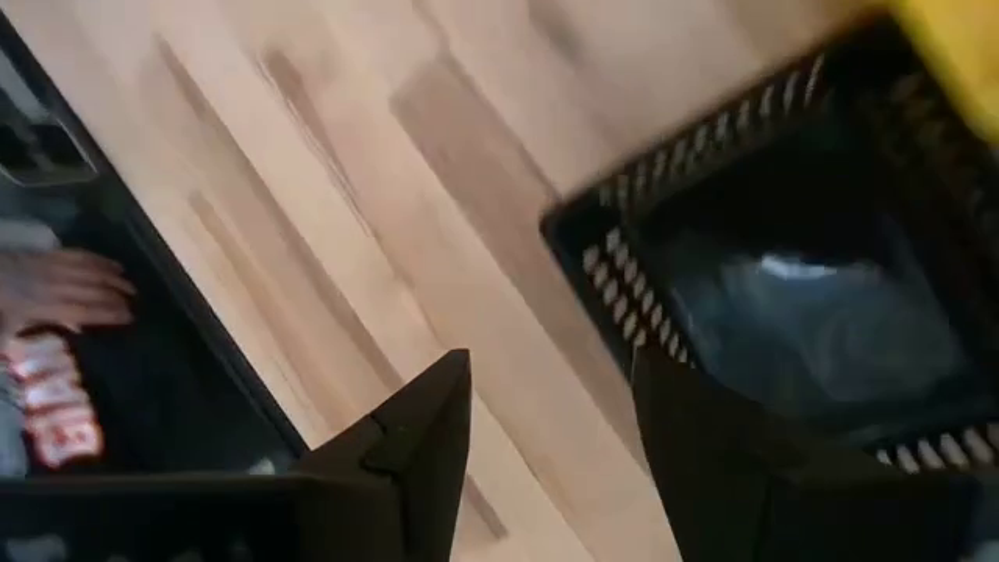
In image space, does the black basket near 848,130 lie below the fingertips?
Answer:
no
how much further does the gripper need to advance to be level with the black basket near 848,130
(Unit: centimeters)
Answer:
8.8 centimeters
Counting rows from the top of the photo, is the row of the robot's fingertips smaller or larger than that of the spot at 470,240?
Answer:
larger
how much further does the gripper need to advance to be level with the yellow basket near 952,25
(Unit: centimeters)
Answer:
8.1 centimeters
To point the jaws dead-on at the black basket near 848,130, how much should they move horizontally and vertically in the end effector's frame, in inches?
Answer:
4.3 inches to the right, 1.7 inches up
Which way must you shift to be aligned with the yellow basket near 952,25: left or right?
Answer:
right
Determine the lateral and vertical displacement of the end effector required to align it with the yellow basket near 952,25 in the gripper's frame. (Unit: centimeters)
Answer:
13.0 centimeters to the right, 7.6 centimeters up
